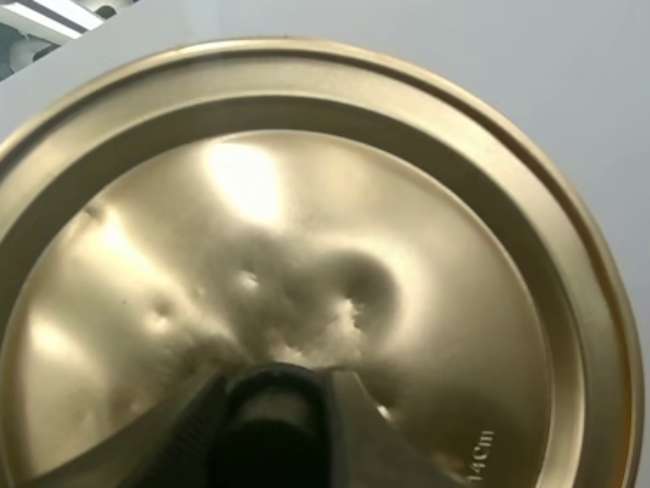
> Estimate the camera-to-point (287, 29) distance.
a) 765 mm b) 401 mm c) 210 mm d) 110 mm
b
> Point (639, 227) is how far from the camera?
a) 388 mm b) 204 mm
a
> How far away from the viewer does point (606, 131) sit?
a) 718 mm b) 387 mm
b
